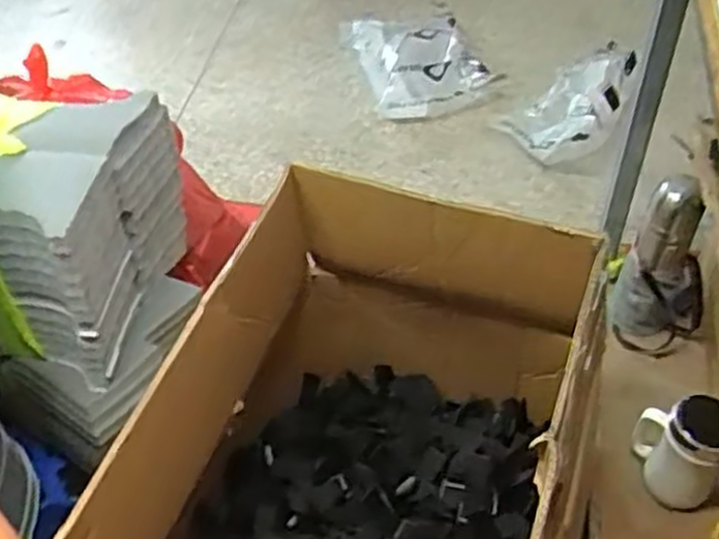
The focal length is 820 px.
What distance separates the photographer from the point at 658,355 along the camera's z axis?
42.92 inches

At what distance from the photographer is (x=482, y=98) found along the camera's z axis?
1711 mm

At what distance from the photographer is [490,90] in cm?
170.0

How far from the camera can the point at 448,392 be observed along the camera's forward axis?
1.104 m

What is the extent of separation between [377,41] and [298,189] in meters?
1.012

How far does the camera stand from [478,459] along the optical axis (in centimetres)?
89.8

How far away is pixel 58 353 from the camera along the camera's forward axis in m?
0.899

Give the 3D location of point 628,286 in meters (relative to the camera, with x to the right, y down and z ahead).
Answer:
(0.353, 0.022, 1.060)

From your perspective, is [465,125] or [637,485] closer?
[637,485]

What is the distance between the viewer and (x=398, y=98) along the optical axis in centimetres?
167.2

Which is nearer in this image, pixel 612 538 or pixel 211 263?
pixel 612 538

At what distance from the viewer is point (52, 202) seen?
0.802 metres

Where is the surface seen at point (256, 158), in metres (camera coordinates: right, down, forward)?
(-0.203, -0.217, 1.612)

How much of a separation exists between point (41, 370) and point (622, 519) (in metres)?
0.699

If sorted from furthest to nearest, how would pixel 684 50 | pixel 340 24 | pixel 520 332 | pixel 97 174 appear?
pixel 340 24 → pixel 684 50 → pixel 520 332 → pixel 97 174

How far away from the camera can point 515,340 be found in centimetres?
96.0

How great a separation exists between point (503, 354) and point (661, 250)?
22.9 centimetres

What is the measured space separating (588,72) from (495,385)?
3.024 feet

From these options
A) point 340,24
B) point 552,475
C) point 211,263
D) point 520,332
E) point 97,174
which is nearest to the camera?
point 552,475

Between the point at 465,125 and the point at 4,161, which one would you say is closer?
the point at 4,161

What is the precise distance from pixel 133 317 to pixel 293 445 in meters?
0.239

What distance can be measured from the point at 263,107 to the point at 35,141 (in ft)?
3.201

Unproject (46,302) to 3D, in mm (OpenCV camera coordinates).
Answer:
(-321, 34, 844)
